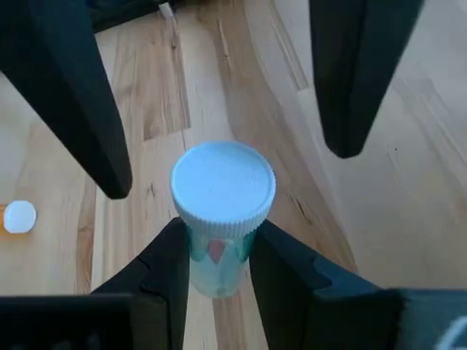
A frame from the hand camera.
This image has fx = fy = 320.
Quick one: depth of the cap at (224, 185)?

78 millimeters

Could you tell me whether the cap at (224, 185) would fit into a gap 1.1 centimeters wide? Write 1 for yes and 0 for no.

0

